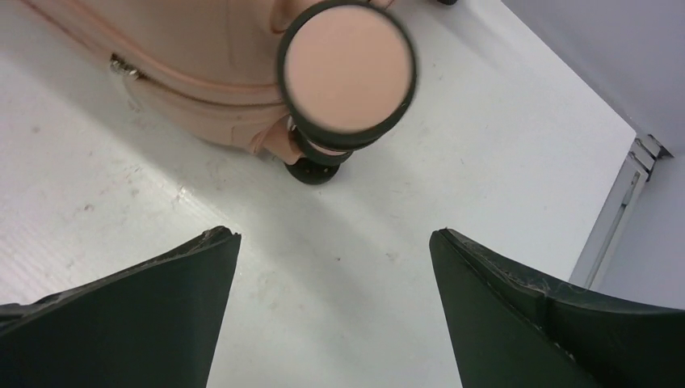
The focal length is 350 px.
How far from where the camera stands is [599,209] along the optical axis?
16.66 inches

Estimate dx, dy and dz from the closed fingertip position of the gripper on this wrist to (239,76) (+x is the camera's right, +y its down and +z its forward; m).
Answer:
(-0.051, -0.081, 0.038)

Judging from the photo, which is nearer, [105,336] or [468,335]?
[105,336]

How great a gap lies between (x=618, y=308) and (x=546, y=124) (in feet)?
1.43

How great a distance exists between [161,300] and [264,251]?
0.22 m

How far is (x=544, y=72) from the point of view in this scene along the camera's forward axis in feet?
1.50

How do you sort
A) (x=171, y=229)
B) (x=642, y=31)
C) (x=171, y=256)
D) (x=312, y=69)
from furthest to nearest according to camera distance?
(x=642, y=31)
(x=171, y=229)
(x=312, y=69)
(x=171, y=256)

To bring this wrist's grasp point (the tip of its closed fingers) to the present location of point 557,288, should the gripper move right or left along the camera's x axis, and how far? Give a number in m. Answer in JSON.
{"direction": "right", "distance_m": 0.056}

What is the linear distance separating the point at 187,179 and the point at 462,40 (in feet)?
1.18

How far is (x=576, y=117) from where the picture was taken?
0.45 metres

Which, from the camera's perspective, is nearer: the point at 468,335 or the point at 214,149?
the point at 468,335

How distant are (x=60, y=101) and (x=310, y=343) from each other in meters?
0.29

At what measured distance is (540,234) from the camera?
389 mm

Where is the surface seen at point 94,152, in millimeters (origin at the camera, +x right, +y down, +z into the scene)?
(-201, -34, 285)

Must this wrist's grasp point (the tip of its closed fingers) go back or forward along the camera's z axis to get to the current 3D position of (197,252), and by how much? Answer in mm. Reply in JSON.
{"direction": "back", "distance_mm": 39}

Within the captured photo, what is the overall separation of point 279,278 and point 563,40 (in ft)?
1.61

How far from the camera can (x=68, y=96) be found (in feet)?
0.95

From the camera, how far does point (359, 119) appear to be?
0.13m

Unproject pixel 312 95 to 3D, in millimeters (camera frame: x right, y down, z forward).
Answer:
(-10, -37, 132)

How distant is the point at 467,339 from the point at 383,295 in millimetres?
216

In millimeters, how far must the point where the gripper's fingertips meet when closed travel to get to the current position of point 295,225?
171

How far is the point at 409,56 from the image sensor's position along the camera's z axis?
13.3 centimetres

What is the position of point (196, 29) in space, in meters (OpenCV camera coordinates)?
(-0.067, -0.077, 0.163)

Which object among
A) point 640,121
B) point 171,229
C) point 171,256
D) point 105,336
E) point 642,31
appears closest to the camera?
point 105,336

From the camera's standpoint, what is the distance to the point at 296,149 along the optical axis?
29.7 centimetres

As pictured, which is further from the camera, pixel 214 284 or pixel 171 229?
pixel 171 229

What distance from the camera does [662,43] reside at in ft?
1.36
